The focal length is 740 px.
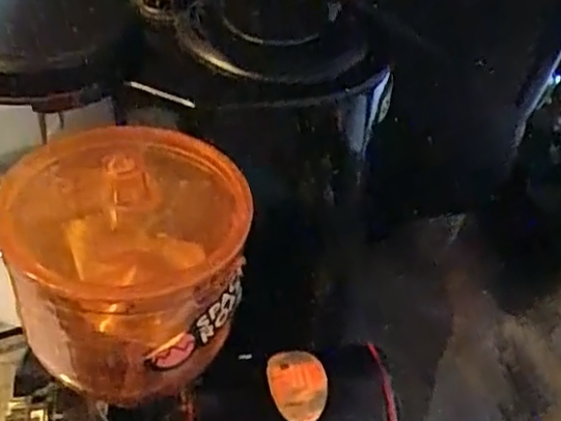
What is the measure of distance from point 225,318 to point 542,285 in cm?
53.7

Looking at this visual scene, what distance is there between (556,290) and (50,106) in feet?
1.875

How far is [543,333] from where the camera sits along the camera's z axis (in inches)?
29.91

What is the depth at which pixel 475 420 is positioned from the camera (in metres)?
0.733

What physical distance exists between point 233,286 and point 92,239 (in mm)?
95

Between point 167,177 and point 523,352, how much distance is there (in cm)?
51.6

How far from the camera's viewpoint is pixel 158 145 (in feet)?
1.129

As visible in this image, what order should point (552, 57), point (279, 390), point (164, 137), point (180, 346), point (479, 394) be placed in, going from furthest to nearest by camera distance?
point (479, 394) > point (552, 57) > point (279, 390) > point (164, 137) > point (180, 346)

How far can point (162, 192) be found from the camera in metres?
0.361

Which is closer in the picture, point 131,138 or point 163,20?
point 131,138

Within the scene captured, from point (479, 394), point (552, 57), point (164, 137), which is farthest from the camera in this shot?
point (479, 394)

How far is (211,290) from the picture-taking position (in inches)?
11.80

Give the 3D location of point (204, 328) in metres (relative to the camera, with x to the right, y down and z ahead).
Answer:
(-0.032, 0.049, 0.309)

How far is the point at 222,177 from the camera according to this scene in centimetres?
34.2

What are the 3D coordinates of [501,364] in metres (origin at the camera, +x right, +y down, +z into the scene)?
(0.219, 0.152, 0.725)

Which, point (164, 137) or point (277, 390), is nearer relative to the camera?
point (164, 137)

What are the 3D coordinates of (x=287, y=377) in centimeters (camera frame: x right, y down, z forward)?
(0.4, 9.4, 41.2)

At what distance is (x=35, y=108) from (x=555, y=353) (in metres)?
0.591

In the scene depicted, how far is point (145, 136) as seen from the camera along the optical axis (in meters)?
0.342

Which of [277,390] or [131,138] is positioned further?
[277,390]

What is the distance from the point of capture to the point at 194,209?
36.1 cm

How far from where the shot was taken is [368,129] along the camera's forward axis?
1.536 ft
